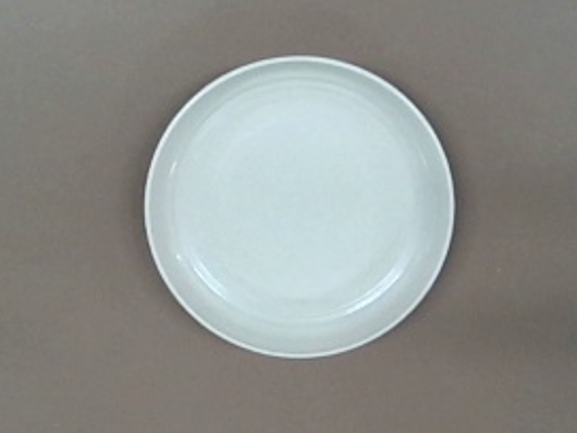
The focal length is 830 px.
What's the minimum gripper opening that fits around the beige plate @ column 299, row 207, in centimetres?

About 20.0 cm, judging by the image.

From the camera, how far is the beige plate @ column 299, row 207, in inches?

21.6 in from the camera.

